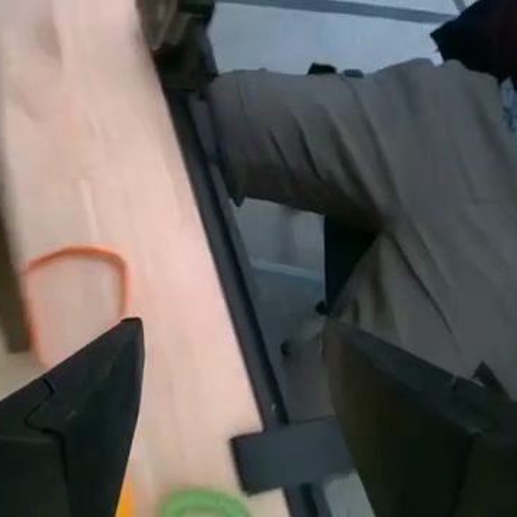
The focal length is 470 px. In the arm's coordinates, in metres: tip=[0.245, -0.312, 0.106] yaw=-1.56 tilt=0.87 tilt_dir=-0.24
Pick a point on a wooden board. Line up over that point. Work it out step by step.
Wooden board: pixel (95, 184)
Going straight down, the gripper lands at: (144, 421)
Offset right in the picture ≈ -0.034 m
Offset up in the picture ≈ 0.121 m
Picture right, in the arm's axes = (cos(yaw), sin(yaw)) = (cos(-1.56), sin(-1.56)) = (0.011, -1.000)
Picture up, in the arm's axes = (-sin(yaw), cos(yaw)) = (1.000, 0.011)
Move = offset right × picture right + offset up × picture up = -0.034 × (0.011, -1.000) + 0.121 × (1.000, 0.011) = (0.121, 0.035) m
Goal = tip + move = (0.245, -0.312) + (0.121, 0.035) = (0.366, -0.277) m
Length of the move = √(0.121² + 0.035²) = 0.126 m
Lined up to begin with (within 0.02 m)? 0.126 ≥ 0.02, so no
